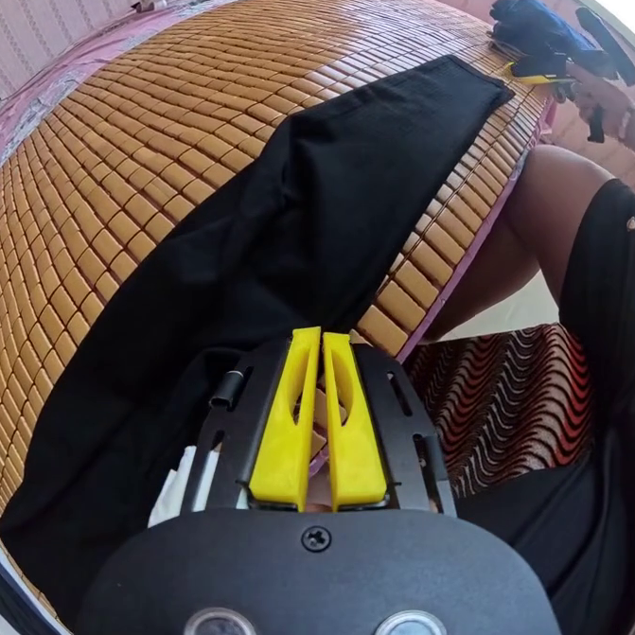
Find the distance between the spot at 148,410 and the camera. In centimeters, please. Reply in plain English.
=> The depth of the spot at 148,410 is 17.7 cm.
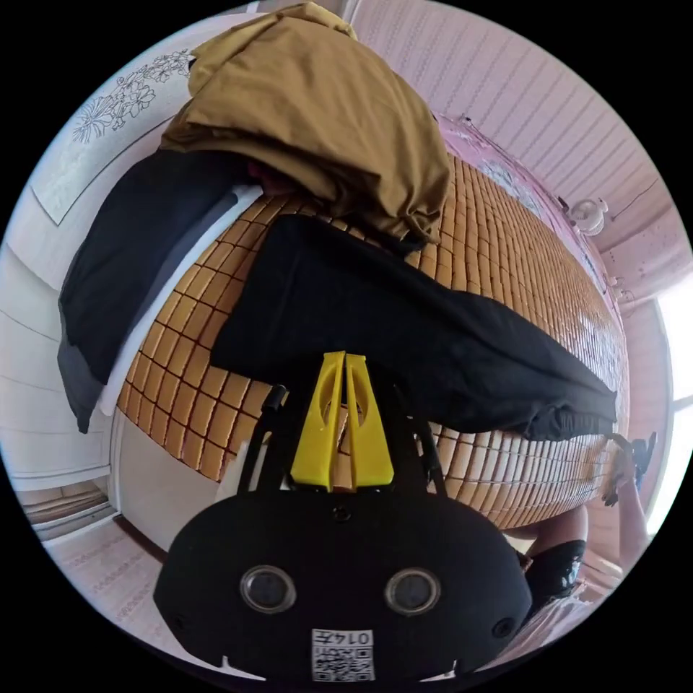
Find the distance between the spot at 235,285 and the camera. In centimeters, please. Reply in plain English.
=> The depth of the spot at 235,285 is 18.9 cm.
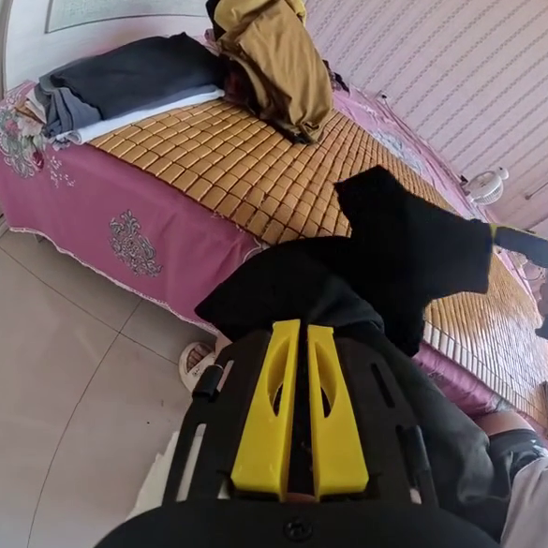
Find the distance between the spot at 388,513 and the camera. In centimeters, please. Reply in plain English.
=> The depth of the spot at 388,513 is 3.7 cm.
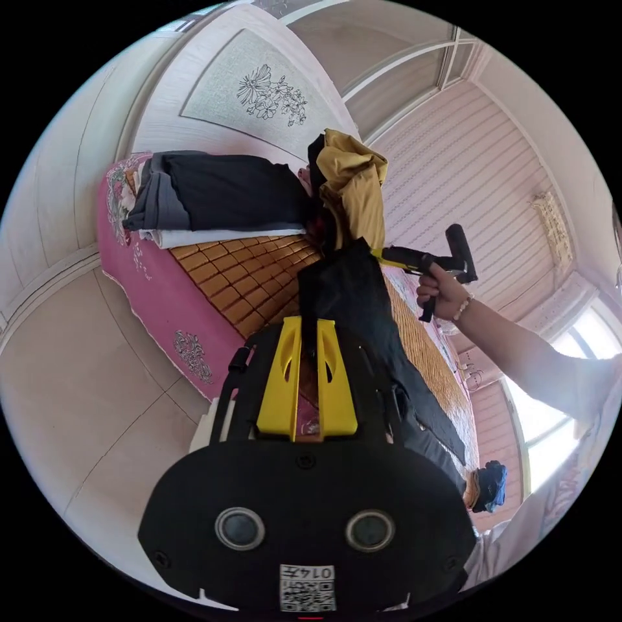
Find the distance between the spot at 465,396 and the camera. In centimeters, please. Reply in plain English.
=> The depth of the spot at 465,396 is 109.5 cm.
